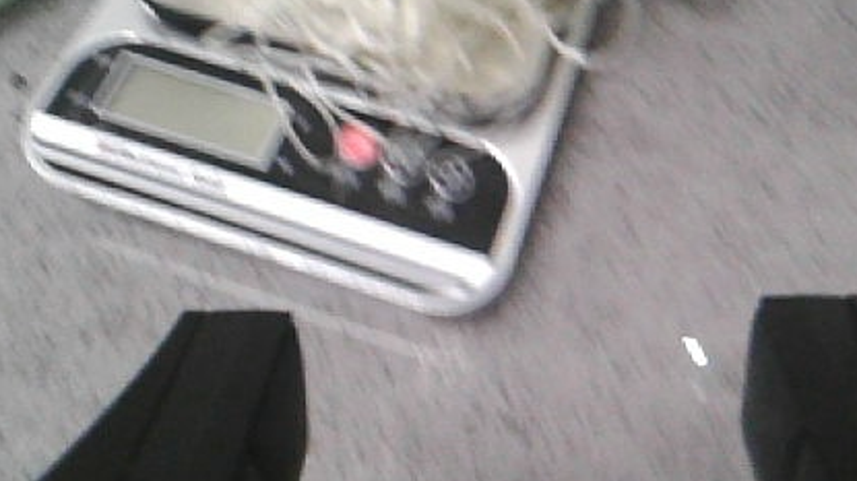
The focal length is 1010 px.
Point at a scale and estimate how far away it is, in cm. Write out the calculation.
Pixel: (162, 124)
Opposite edges: (75, 39), (536, 201)
Size in pixels = sqrt((536 - 75)^2 + (201 - 39)^2) = 489 px
Physical size: about 15.3 cm
Depth = focal length * physical size / size in pixels = 1010 * 15.3 / 489 = 31.6 cm
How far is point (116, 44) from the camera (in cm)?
32.0
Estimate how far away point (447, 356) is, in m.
0.29
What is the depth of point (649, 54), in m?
0.35
